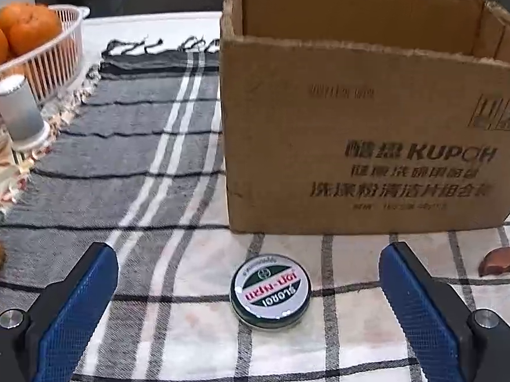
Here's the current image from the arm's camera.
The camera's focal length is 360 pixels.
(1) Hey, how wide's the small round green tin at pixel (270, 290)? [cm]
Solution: ~5 centimeters.
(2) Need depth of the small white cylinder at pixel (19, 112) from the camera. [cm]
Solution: ~31 centimeters.
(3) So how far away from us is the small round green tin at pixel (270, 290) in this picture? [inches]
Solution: ~8 inches.
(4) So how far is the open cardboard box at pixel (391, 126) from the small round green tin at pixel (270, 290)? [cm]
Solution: ~12 centimeters.
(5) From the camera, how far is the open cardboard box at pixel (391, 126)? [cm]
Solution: ~18 centimeters.
